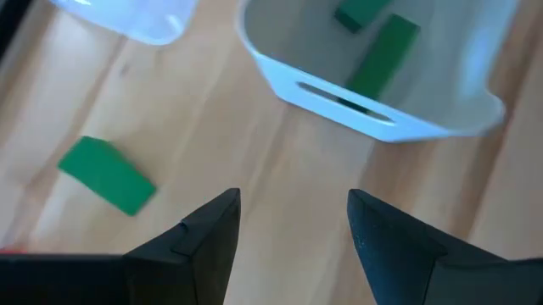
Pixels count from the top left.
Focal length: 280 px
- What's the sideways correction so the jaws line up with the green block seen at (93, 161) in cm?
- Left: 14.3 cm
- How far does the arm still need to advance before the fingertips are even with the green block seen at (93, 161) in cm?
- ~9.1 cm
